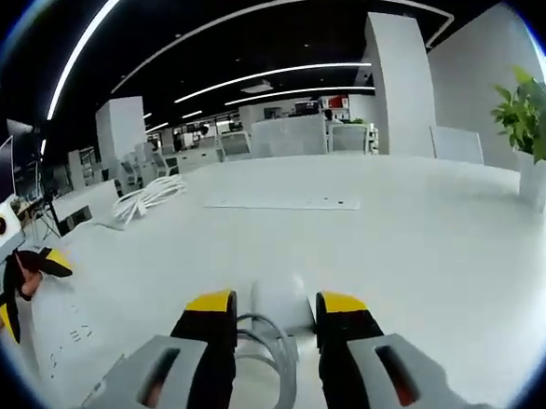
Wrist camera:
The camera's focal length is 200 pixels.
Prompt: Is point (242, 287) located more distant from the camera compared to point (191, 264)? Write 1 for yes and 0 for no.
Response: 0

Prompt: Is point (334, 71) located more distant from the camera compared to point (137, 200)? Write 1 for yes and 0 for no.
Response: 1

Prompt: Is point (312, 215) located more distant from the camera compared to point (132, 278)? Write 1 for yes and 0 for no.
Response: 1

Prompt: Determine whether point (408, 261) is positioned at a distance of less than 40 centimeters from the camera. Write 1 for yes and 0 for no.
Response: 1

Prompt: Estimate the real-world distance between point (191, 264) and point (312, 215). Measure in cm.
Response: 18.0 centimeters

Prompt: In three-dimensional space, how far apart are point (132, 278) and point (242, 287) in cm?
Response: 14.4 centimeters

